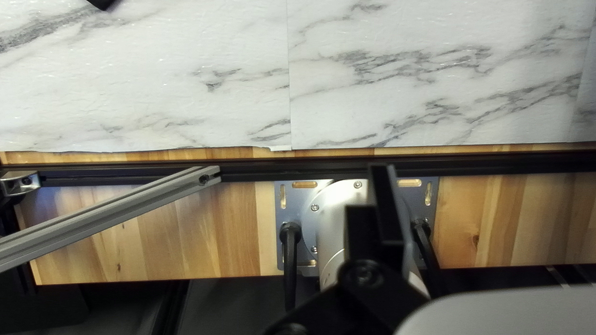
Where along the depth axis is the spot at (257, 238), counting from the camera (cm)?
About 59.5 centimeters.
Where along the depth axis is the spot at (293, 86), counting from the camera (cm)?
About 51.4 centimeters.
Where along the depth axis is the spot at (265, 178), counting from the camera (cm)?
About 54.5 centimeters.
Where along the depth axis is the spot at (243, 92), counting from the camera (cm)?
About 51.6 centimeters.
